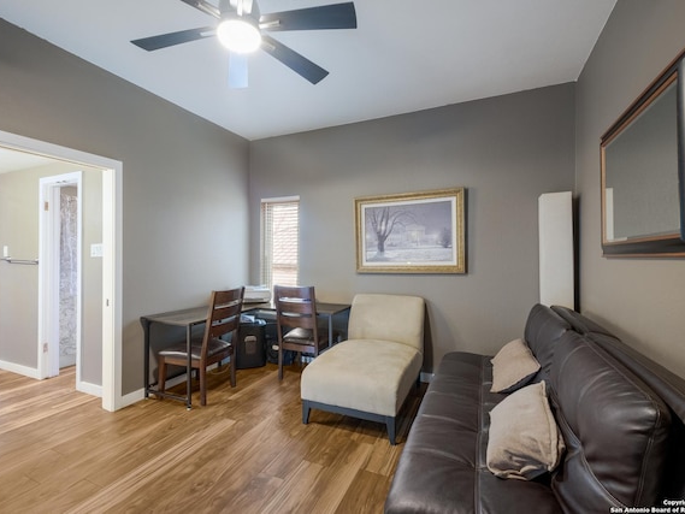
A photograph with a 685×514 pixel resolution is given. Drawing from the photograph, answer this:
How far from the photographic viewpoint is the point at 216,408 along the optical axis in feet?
8.47

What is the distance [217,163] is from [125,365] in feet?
7.39

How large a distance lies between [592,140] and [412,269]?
168 centimetres

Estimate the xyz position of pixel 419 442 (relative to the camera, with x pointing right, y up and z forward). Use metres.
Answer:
(0.35, -0.85, 1.47)

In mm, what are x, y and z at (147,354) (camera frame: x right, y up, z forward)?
(-1744, -868, 2759)

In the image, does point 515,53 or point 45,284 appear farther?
point 45,284

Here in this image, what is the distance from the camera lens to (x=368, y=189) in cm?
345

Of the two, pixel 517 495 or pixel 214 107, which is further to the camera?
pixel 214 107

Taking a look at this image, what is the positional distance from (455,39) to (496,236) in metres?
1.64

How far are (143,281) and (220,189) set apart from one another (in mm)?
1365

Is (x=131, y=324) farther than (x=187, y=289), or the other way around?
(x=187, y=289)

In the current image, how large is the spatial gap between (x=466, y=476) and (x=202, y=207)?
3253 mm

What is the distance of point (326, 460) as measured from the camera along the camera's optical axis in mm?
1958

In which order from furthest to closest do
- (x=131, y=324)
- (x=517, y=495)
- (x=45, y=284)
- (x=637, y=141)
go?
(x=45, y=284), (x=131, y=324), (x=637, y=141), (x=517, y=495)

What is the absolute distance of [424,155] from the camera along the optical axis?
3.23m

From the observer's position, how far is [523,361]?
1948 millimetres

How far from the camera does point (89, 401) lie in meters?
2.69

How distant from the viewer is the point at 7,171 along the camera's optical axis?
3450mm

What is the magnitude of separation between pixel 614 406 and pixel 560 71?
106 inches

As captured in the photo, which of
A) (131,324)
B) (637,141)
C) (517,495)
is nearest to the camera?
(517,495)

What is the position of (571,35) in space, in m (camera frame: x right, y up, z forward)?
(1.52, 1.48, 2.19)

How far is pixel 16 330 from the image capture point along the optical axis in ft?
10.9

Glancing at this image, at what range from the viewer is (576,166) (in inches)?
107
